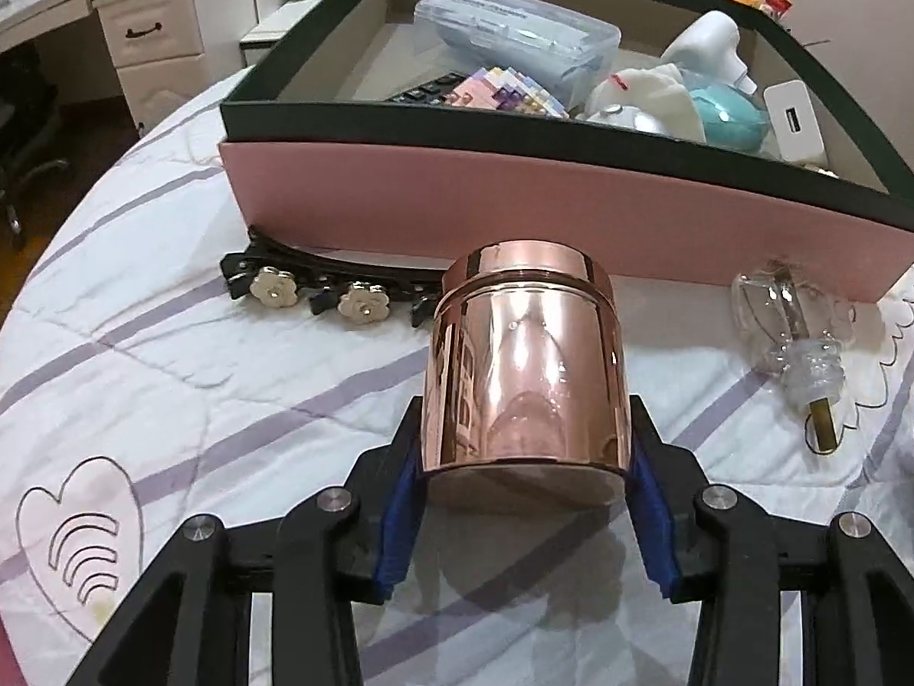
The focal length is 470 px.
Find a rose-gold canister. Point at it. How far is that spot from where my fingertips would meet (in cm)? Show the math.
Where the fingertips would meet: pixel (520, 410), depth ~ 13.1 cm
Rose-gold canister: pixel (525, 406), depth ~ 8.3 cm
Forward = object depth - fingertip depth = 8.3 - 13.1 = -4.8 cm
Right of the fingertips ~ 0.1 cm
Down from the fingertips ~ -1.3 cm
Straight-line distance = sqrt(forward**2 + right**2 + down**2) = sqrt((-4.8)**2 + 0.1**2 + (-1.3)**2) = 5.0 cm
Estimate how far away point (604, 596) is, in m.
0.101
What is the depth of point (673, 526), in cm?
7.2
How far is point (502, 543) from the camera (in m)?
0.108
